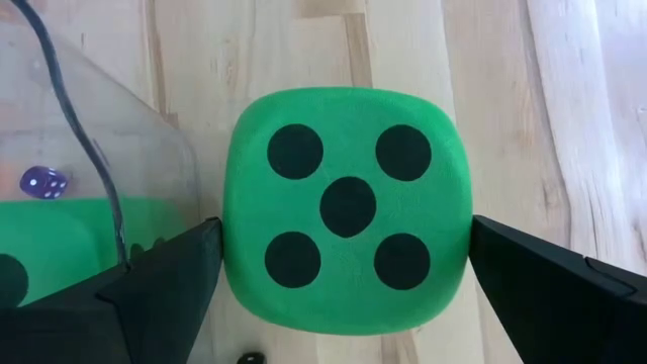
<question>My camera shows the green die at (348, 208); should I move up or down in this frame to point straight at it?</question>
<answer>Up.</answer>
<question>Tell me the sideways offset of the green die at (348, 208) relative to the end effector.</question>
<answer>Left by 0.2 centimeters.</answer>
